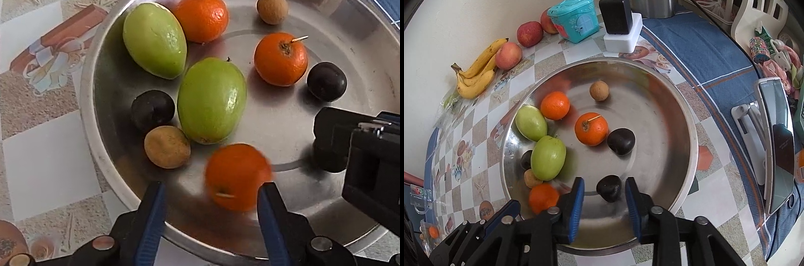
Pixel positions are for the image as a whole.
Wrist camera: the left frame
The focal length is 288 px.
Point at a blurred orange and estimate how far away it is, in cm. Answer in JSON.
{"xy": [237, 177], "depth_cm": 13.9}
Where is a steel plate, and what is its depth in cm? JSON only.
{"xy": [88, 88], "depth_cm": 15.6}
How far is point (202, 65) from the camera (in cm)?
16.6
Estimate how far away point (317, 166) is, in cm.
17.5
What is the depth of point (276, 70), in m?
0.179
